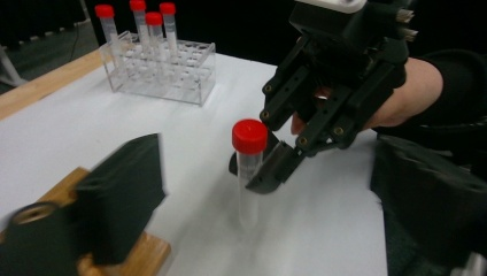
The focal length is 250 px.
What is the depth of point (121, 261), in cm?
7.2
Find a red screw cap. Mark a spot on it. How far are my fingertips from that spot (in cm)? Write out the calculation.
Where the fingertips would meet: pixel (264, 155), depth ≈ 11.4 cm
Red screw cap: pixel (249, 131), depth ≈ 15.1 cm
Ahead = object depth - fingertip depth = 15.1 - 11.4 = 3.7 cm
Right of the fingertips ≈ -0.6 cm
Down from the fingertips ≈ -1.2 cm
Total distance = sqrt(ahead^2 + right^2 + down^2) = sqrt(3.7^2 + (-0.6)^2 + (-1.2)^2) = 3.9 cm
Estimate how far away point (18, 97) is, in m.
0.416
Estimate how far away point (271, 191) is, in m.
0.170
